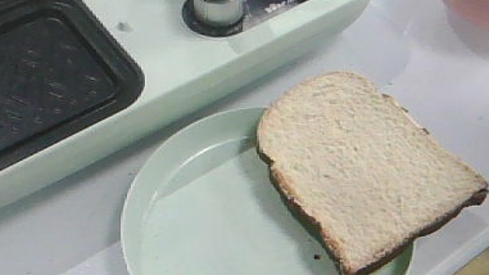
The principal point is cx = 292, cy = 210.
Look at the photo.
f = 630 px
Report x, y, z in inches for the slice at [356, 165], relative to the camera, with axes x right, y down, z forward.
[1.6, -1.1, 16.0]

